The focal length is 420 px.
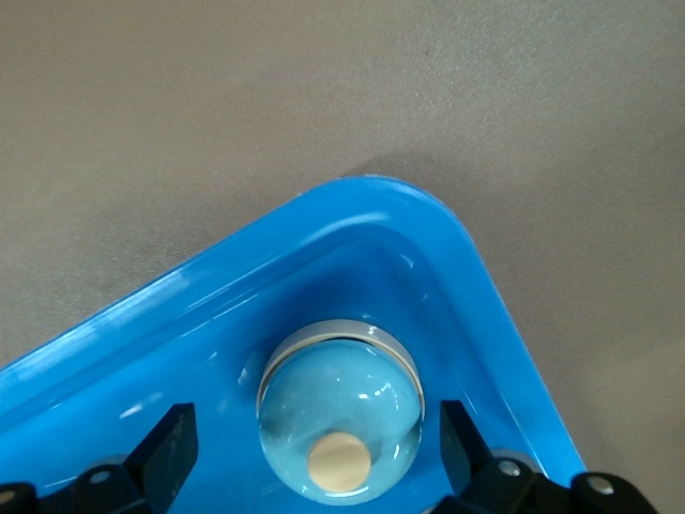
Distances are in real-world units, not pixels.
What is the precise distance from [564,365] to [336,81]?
0.141 m

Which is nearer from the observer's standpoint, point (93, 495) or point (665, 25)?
point (93, 495)

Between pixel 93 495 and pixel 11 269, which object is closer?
pixel 93 495

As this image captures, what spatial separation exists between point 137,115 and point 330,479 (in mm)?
140

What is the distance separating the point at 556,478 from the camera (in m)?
0.139

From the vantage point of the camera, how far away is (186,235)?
0.157 metres

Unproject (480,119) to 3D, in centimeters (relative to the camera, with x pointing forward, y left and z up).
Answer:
(14.6, -4.8, 4.9)

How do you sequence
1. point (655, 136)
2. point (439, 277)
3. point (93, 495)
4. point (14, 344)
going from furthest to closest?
point (14, 344) > point (655, 136) > point (439, 277) > point (93, 495)

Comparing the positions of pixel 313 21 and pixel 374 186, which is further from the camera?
pixel 313 21

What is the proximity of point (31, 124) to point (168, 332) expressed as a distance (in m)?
0.090

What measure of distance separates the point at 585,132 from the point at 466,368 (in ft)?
0.313

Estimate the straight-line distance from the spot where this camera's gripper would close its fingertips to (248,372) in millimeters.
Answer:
31

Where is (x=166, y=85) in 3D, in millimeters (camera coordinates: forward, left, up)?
(145, 63, 61)

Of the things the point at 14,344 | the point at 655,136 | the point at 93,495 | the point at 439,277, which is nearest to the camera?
the point at 93,495

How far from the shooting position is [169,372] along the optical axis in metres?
0.168

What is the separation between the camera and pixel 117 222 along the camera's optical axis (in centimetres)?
15.6

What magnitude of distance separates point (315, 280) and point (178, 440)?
0.231 ft

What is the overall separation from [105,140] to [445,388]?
0.521 feet

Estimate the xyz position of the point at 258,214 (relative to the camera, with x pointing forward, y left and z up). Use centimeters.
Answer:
(15.5, 3.2, 1.6)

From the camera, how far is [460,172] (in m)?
0.150

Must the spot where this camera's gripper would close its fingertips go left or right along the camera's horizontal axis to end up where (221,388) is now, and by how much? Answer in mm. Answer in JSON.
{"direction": "left", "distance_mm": 40}

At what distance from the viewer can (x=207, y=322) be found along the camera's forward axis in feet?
0.533

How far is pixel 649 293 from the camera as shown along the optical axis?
0.160m

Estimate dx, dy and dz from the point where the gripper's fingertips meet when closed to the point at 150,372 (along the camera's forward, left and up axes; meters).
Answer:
(0.004, 0.069, 0.013)

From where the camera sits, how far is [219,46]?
0.142 metres

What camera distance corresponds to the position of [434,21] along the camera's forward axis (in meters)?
0.140

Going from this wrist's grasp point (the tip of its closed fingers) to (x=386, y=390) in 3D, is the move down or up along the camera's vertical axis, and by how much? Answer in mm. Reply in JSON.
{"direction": "up", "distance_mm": 18}
